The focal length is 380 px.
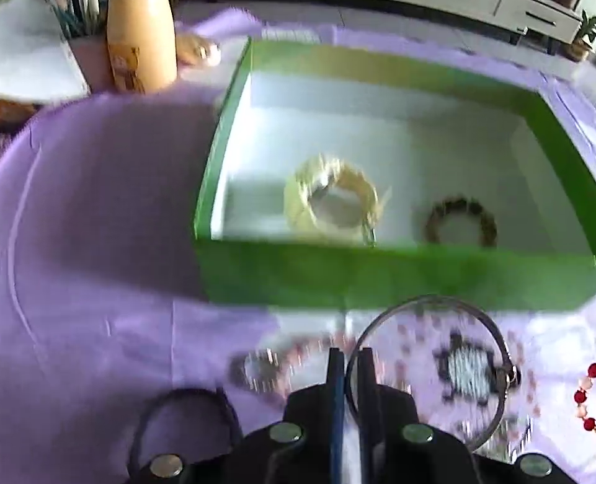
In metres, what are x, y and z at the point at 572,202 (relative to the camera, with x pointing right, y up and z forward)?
(0.222, 0.036, 0.252)

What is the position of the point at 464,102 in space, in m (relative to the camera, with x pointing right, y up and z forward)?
(0.153, 0.135, 0.319)

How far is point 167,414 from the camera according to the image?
0.184m

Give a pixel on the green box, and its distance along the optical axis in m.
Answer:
(410, 275), 0.190 m

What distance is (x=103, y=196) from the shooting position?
0.265 m

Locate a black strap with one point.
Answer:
(180, 418)

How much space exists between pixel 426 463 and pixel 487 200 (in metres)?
0.279

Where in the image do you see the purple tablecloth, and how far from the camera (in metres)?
[68, 315], 0.209 metres

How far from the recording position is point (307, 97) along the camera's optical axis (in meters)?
0.329

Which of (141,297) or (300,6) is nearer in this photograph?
(141,297)

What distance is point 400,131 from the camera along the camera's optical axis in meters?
0.337

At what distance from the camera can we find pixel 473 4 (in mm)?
1520

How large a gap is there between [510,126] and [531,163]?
0.161 feet

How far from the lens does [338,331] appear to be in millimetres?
221

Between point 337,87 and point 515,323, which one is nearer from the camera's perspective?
point 515,323

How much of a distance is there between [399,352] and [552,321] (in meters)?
0.131

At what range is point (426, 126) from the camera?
0.346m

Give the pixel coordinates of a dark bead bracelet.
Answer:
[461,224]

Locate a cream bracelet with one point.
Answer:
(332, 198)

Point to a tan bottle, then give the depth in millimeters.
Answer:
(139, 33), 297 millimeters

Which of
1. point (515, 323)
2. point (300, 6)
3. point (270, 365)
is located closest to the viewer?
point (270, 365)

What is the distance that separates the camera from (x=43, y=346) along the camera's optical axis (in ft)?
0.640

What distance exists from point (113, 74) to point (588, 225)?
45.9cm
